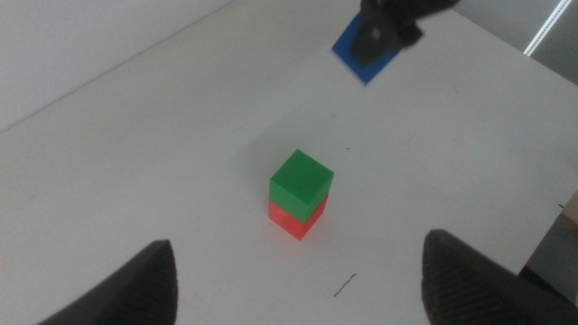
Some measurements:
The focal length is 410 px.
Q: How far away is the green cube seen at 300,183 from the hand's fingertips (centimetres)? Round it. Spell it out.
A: Thirty-one centimetres.
